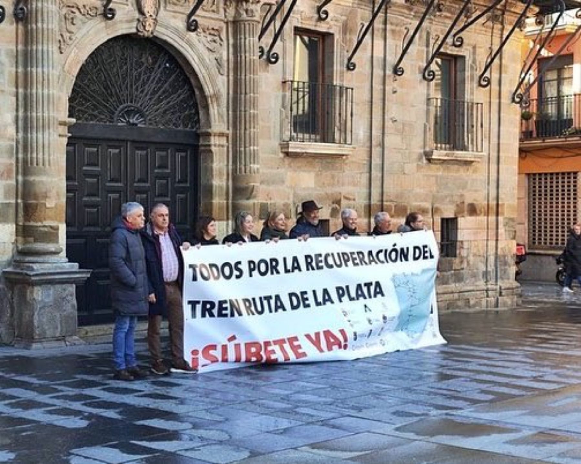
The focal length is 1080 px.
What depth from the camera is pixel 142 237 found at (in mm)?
10820

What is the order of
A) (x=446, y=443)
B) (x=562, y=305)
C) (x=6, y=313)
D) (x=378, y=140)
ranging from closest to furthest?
(x=446, y=443)
(x=6, y=313)
(x=378, y=140)
(x=562, y=305)

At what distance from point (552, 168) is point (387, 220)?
17.8 metres

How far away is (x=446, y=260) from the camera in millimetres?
19172

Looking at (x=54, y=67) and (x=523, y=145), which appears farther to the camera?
(x=523, y=145)

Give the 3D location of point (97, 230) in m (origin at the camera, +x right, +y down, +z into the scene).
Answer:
(-2.49, -0.02, 13.96)

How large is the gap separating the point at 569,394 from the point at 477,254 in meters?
9.97

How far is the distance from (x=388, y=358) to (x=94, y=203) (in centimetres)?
439

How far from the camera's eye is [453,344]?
13.7m

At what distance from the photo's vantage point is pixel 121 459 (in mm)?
7230

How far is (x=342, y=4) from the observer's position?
17094 mm

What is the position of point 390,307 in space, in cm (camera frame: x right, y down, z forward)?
(118, 89, 1281)

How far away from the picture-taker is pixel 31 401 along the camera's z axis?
30.6 feet

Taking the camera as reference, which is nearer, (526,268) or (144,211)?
(144,211)

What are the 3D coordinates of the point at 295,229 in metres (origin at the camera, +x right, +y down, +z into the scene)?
(0.07, -0.03, 13.22)

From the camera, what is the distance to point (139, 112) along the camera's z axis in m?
14.5

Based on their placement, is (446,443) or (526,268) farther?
(526,268)

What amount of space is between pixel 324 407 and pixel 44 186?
525 cm

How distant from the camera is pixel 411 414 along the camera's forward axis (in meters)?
8.91

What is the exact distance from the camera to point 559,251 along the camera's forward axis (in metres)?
29.9

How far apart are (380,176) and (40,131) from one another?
667 cm

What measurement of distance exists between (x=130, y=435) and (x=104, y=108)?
23.0 ft

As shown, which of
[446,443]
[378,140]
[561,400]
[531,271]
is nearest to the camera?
[446,443]
